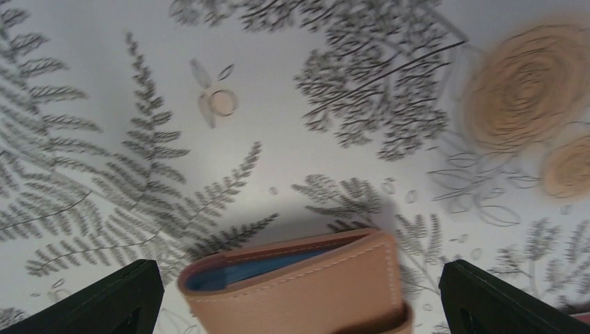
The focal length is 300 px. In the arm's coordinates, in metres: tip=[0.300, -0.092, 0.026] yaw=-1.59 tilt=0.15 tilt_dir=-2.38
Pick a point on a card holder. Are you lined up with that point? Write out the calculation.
Card holder: pixel (312, 285)
Going straight down, the gripper lands at: (300, 261)
Offset right in the image ≈ 0.003 m
Offset up in the image ≈ -0.010 m
Image right, in the arm's axes = (cos(yaw), sin(yaw)) = (cos(-1.59), sin(-1.59)) = (-0.019, -1.000)
Image up, in the arm's axes = (-sin(yaw), cos(yaw)) = (1.000, -0.019)
Move = offset right × image right + offset up × image up = 0.003 × (-0.019, -1.000) + (-0.010) × (1.000, -0.019) = (-0.010, -0.003) m
Target = tip + move = (0.300, -0.092) + (-0.010, -0.003) = (0.290, -0.095) m
Length of the move = √((-0.010)² + (-0.003)²) = 0.010 m
Lined up (within 0.02 m)? 0.010 < 0.02, so yes
